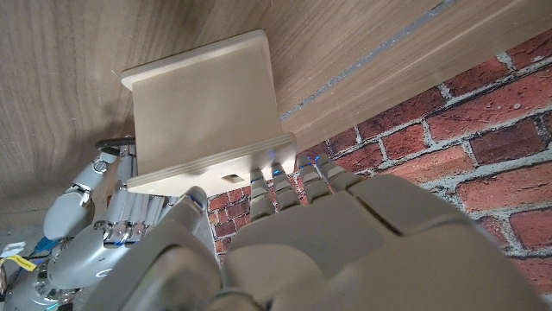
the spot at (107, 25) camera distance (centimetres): 14.8
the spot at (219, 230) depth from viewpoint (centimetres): 103.1
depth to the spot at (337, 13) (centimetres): 18.9
